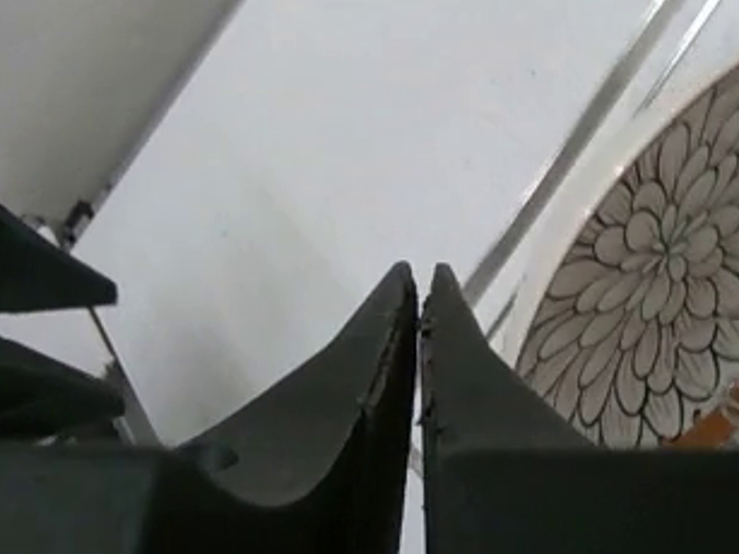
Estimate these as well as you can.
Q: Range to pixel x=203, y=59?
A: 81.0 centimetres
Q: Need depth of pixel x=49, y=27 from the camera.
A: 80.5 centimetres
Q: Could you estimate how far pixel x=658, y=90 is from the camera?
A: 50.0 centimetres
Q: How far away does pixel x=583, y=63 sit from the point where this was shot?
A: 53.5 centimetres
Q: In this photo, does pixel x=588, y=20 lie less than 38 centimetres from the point the shot was taken from? True or false?
A: false
